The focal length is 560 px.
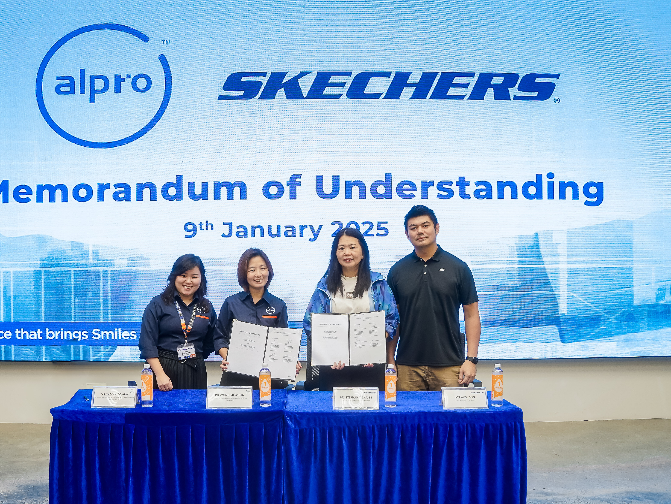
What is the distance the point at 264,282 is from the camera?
9.66 ft

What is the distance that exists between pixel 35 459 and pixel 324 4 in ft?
12.9

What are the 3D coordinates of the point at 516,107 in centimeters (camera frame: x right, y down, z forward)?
(143, -115, 460)

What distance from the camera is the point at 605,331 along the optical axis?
4615 millimetres

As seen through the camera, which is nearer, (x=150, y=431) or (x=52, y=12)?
(x=150, y=431)

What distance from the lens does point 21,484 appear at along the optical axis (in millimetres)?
3149

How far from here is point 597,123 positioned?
464cm

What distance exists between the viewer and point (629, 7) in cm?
469

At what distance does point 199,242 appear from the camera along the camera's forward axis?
4.39 m

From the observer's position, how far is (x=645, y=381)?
4.75m

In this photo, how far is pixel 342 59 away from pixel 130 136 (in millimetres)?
1785

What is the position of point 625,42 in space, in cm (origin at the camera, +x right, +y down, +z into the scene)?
(230, -166, 468)

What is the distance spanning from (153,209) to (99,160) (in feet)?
1.92

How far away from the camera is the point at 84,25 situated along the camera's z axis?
14.4ft

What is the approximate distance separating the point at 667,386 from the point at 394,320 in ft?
10.1

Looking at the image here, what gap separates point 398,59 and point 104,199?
2.59m

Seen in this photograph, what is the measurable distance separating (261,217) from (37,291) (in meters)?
1.87

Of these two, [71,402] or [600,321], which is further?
[600,321]

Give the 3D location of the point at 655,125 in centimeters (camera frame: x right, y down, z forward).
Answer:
(254, -100, 469)

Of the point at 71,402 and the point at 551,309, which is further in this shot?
the point at 551,309

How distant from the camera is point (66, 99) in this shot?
4380 millimetres
